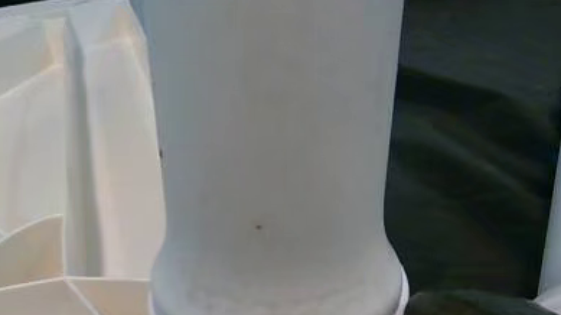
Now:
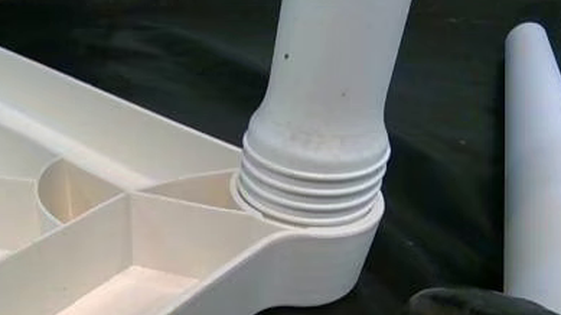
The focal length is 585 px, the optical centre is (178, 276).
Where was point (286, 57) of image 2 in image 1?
moved
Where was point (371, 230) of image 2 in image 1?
moved
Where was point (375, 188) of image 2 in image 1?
moved
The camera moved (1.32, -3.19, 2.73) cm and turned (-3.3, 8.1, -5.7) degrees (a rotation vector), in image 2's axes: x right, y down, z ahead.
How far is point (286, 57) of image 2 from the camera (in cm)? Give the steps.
Same point in image 1: it moved, so can't triangulate
Depth ≈ 16.4 cm
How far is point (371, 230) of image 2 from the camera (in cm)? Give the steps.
Same point in image 1: it moved, so can't triangulate
Depth ≈ 18.3 cm
